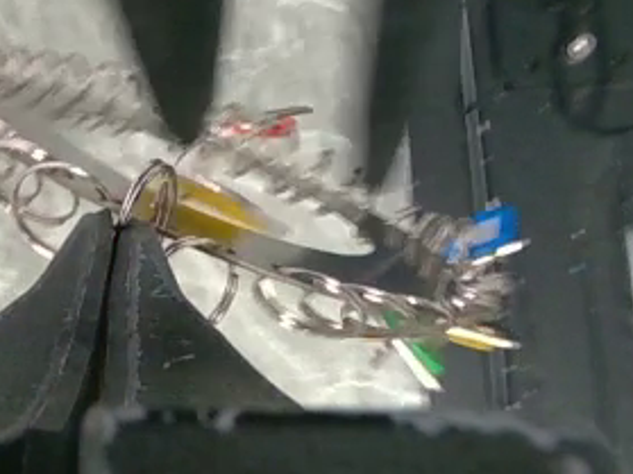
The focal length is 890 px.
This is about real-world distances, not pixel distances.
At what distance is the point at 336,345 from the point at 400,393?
0.04 meters

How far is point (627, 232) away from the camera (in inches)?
17.42

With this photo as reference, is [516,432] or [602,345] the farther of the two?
[602,345]

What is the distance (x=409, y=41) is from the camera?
0.346 ft

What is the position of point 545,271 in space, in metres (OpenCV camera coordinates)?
(0.104, 0.014, 0.442)

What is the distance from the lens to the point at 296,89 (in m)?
0.44

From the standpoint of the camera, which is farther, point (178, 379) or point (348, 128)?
point (348, 128)

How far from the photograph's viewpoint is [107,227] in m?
0.14

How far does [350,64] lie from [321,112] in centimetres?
2.8

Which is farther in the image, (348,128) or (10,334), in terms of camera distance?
(348,128)

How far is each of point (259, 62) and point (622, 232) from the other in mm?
187

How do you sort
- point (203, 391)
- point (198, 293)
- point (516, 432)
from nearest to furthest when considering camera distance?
point (516, 432) < point (203, 391) < point (198, 293)

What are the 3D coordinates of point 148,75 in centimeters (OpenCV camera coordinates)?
(-2.4, -2.3, 12.6)

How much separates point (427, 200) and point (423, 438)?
1.361ft

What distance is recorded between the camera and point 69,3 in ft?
1.44

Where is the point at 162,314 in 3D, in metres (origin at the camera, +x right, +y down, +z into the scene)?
(-0.018, 0.009, 0.101)

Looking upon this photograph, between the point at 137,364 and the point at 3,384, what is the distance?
1.3 centimetres

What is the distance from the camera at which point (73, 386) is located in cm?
8.0

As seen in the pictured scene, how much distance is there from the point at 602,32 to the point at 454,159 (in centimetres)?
9.1

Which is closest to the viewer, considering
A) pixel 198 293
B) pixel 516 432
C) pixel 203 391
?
pixel 516 432

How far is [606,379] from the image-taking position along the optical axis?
1.445 ft

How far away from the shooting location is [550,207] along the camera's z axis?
44.3cm

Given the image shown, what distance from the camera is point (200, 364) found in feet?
0.29
